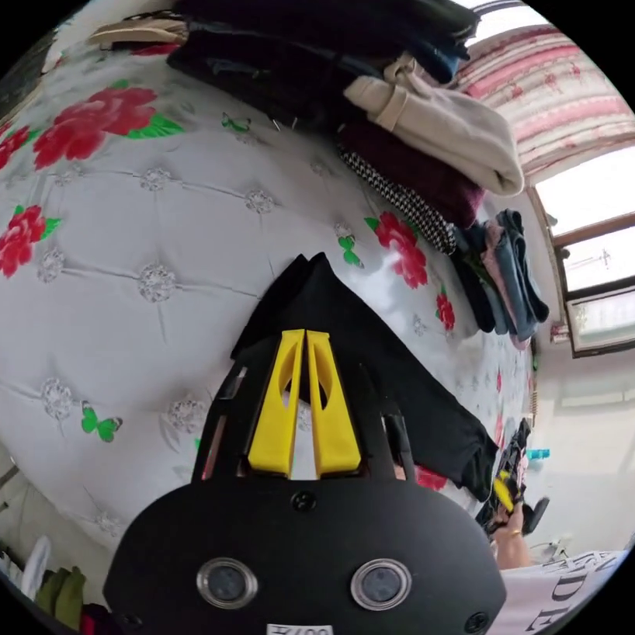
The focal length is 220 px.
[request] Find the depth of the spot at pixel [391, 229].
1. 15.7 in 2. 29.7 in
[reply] 1
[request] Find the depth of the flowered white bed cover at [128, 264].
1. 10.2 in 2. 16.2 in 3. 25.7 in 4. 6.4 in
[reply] 4
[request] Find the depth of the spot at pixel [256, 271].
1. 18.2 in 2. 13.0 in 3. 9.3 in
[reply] 3
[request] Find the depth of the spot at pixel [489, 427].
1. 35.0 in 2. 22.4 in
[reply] 2
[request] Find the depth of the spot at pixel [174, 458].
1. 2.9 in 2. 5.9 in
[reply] 2
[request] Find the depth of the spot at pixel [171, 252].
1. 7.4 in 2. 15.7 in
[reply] 1
